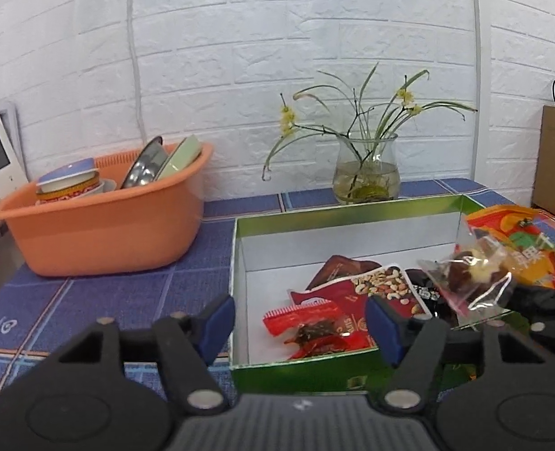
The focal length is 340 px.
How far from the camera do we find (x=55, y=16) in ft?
1.48

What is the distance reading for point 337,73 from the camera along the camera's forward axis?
0.55 m

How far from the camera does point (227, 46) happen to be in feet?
1.71

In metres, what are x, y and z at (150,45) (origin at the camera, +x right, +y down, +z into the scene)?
(-0.234, -0.316, 0.507)

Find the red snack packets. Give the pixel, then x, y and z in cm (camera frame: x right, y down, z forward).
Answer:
(308, 320), at (2.4, 7.7, 26.4)

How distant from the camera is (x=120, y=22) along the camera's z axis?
0.48 metres

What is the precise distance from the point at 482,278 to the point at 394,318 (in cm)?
9.7

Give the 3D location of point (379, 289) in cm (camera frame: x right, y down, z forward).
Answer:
(9.3, 5.9, 29.5)

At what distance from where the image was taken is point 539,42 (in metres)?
0.51

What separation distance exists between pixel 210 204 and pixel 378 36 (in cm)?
44.2

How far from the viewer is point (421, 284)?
0.29 meters

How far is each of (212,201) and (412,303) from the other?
44.9 centimetres

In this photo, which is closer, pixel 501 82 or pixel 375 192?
pixel 375 192

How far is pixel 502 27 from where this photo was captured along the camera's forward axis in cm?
50.5

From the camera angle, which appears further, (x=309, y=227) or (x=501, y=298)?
(x=309, y=227)

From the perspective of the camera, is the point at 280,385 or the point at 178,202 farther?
the point at 178,202

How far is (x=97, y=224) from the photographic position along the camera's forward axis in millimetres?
351

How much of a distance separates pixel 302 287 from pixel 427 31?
53.2 cm

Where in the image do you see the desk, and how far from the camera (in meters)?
[83, 303], 0.352 meters
